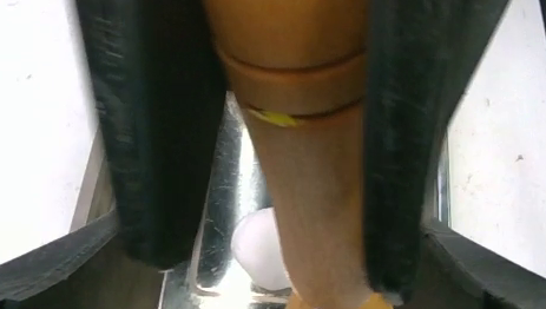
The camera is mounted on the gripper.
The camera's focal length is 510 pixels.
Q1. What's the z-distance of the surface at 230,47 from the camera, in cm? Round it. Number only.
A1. 7

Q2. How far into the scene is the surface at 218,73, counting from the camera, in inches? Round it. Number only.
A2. 3

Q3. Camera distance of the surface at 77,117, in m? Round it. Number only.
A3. 0.40

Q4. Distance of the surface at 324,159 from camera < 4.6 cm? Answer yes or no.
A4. No.

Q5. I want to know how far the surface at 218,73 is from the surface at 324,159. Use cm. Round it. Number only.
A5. 2

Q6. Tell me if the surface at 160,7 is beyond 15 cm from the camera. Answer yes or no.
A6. No.

